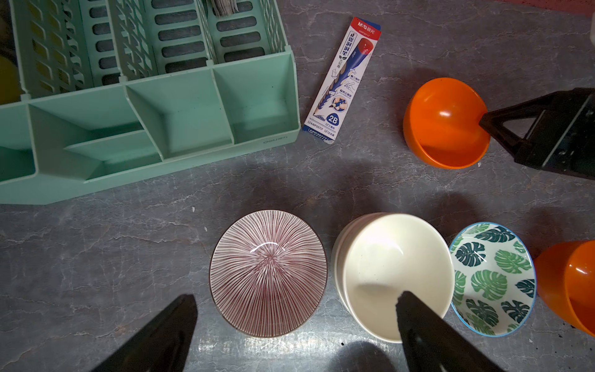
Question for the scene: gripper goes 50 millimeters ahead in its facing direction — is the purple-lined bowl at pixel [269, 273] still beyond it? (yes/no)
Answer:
Yes
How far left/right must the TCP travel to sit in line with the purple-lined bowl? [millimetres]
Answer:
Left 31 millimeters
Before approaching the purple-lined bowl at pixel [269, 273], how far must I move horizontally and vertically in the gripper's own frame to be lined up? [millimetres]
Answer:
Left 31 millimeters / down 109 millimeters
